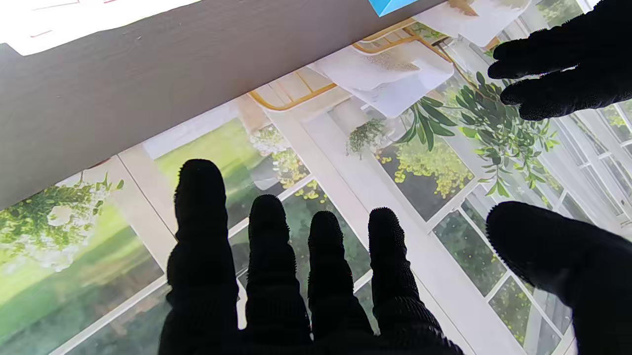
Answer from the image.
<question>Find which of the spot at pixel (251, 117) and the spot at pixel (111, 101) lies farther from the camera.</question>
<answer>The spot at pixel (251, 117)</answer>
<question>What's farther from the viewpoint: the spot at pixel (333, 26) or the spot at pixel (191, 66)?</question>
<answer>The spot at pixel (333, 26)</answer>
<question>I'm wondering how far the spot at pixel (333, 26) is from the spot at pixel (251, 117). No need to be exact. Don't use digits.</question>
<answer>Two hundred thirty millimetres</answer>
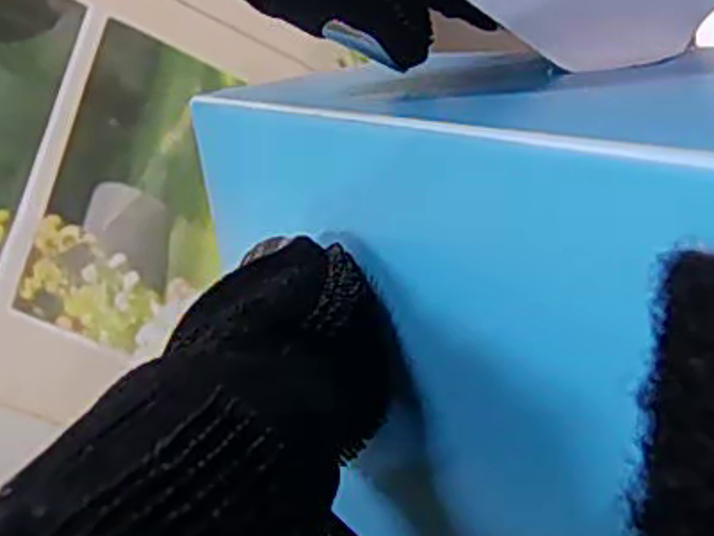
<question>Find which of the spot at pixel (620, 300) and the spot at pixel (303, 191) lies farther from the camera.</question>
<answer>The spot at pixel (303, 191)</answer>
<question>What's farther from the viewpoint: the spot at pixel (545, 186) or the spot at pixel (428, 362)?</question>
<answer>The spot at pixel (428, 362)</answer>
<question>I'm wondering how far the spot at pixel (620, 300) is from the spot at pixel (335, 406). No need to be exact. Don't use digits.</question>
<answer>Thirty-two millimetres</answer>
